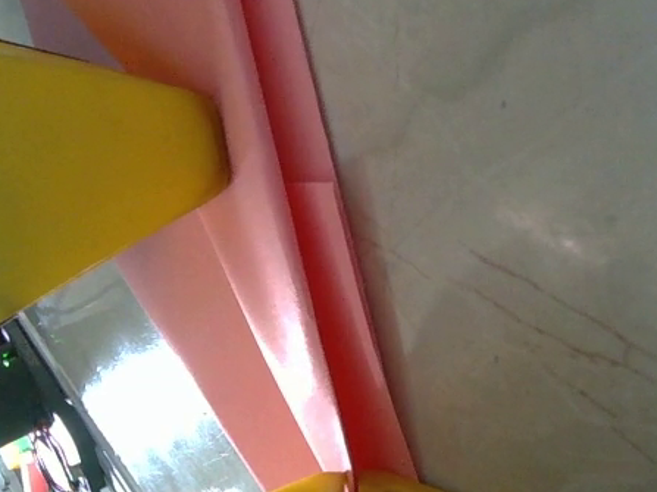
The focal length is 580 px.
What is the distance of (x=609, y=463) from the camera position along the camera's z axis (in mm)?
55

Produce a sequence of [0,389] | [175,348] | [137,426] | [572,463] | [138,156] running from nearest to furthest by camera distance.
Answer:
1. [572,463]
2. [138,156]
3. [175,348]
4. [137,426]
5. [0,389]

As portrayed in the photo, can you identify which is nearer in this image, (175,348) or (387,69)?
(387,69)

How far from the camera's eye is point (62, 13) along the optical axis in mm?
123

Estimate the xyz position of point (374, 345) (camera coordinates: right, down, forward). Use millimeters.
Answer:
(6, 14, 78)

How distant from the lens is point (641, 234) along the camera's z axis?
4.6 cm

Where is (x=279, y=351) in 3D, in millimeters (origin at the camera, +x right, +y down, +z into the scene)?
(-8, 18, 95)

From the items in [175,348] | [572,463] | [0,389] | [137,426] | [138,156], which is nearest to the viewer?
[572,463]

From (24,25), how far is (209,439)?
0.120 m

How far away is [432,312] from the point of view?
0.068 metres

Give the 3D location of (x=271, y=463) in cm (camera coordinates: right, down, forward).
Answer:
(-1.2, 4.6, 11.9)

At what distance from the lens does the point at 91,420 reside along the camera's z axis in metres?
0.312

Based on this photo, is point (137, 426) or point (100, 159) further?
point (137, 426)

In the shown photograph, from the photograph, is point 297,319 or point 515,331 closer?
point 515,331

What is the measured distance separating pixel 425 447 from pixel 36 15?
0.414 feet

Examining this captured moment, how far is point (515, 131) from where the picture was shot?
0.052 meters

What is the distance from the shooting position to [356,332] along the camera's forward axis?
0.079 meters

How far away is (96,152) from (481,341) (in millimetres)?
53

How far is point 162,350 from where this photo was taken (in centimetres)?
15.9

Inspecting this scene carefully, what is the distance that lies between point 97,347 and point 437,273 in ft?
0.642

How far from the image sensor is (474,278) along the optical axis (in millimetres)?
62

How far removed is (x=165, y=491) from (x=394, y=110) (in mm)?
213

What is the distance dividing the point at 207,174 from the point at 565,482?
0.063 m
